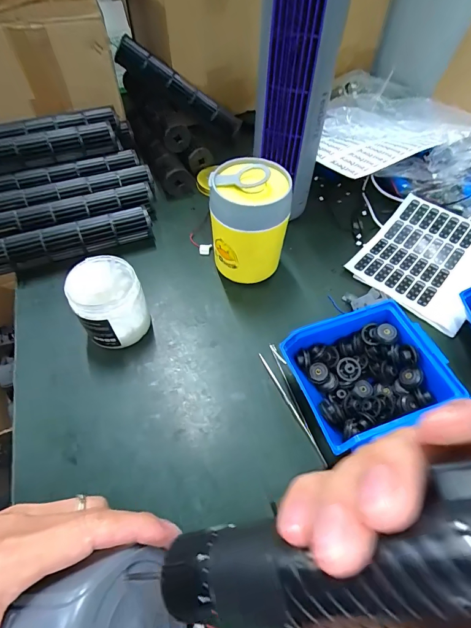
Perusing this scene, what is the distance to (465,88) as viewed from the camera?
629 millimetres

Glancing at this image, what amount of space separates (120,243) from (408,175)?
1.466 ft

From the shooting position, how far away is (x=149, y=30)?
0.770 meters

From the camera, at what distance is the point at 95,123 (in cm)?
54.9

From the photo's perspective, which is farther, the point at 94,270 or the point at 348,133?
the point at 348,133

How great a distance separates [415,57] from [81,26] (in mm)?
786

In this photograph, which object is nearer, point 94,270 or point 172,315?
point 94,270

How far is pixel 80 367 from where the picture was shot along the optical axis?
39.7 centimetres

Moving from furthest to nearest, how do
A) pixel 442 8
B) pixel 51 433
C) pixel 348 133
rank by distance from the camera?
1. pixel 442 8
2. pixel 348 133
3. pixel 51 433

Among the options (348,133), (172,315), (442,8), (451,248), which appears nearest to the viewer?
(172,315)

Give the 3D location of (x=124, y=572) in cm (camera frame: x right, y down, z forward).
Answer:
(-5.9, 13.7, 18.3)

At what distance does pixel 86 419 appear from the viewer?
1.189 feet

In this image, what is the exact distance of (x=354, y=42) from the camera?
0.740m

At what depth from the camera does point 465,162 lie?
49.4 centimetres

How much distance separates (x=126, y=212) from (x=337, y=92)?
509 millimetres

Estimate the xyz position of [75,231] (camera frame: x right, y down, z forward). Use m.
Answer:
(-0.219, -0.113, 0.472)

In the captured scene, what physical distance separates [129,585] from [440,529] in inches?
6.47

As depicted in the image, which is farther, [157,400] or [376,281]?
[376,281]

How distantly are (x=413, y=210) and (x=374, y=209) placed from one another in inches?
2.21

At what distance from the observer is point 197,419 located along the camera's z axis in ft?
1.180

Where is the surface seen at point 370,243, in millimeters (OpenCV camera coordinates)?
(198, -103, 505)

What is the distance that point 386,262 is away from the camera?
48.2cm

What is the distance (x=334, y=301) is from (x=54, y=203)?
0.417 metres
